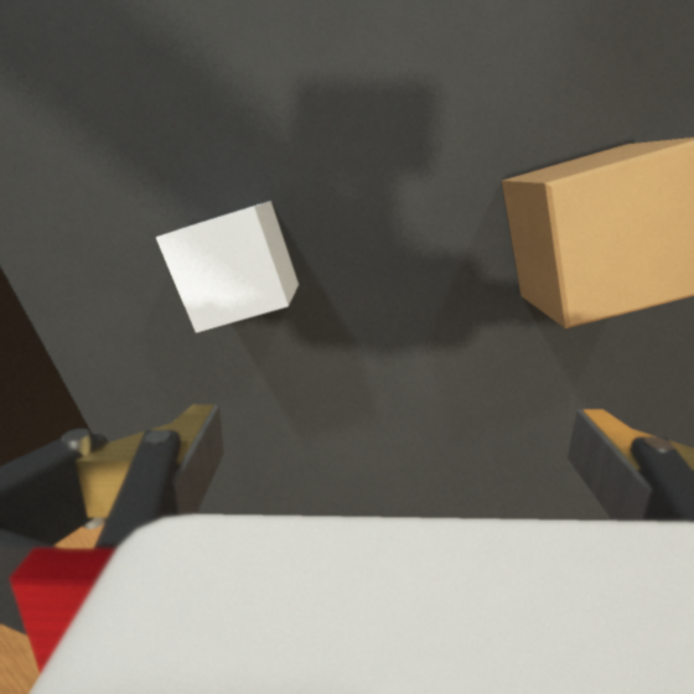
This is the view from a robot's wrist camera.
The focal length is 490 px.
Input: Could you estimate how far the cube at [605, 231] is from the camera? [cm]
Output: Somewhere near 15.3 centimeters.
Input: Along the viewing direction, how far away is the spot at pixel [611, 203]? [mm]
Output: I'd say 150 millimeters.
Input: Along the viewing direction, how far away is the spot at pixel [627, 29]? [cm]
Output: Approximately 17.6 centimeters.
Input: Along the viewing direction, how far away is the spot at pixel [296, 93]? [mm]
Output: 184 millimeters from the camera.
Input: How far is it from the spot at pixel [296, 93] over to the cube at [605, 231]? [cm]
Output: Roughly 12.1 centimeters in a straight line.
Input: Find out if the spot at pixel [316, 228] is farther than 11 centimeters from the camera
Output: yes
